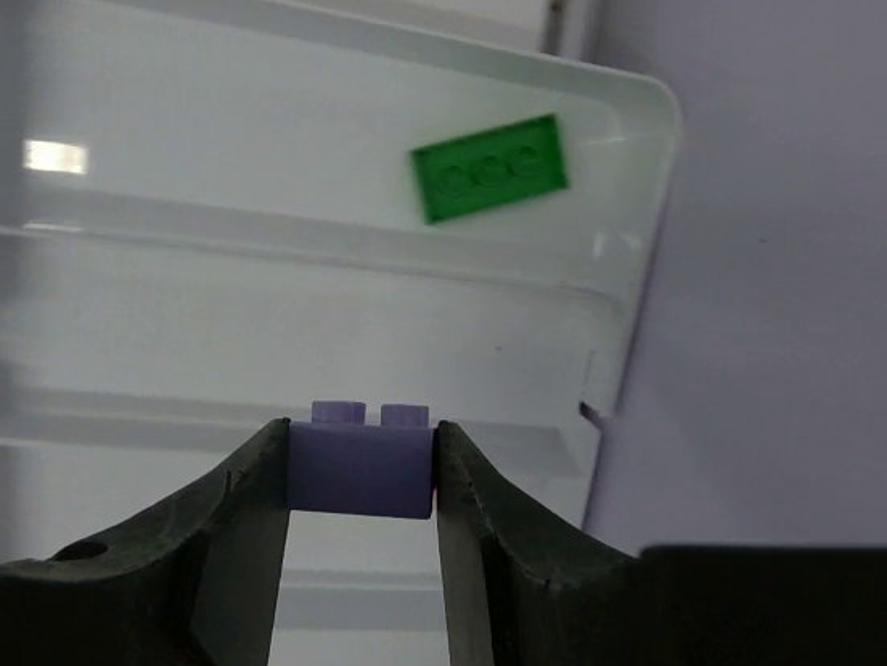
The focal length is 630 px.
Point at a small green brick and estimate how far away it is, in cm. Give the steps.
Position in the image: (506, 164)
Edges: (419, 187), (561, 150)
Apparent span = √((561 - 419)² + (187 - 150)²) = 147 px
Actual span ≈ 6.2 cm
Distance from the camera = focal length × actual span / apparent span = 630 × 6.2 / 147 = 26.6 cm
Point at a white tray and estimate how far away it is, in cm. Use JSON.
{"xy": [220, 261], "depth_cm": 26.5}
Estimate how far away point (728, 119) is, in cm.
21.7
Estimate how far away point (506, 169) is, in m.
0.266
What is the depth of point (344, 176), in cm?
26.5
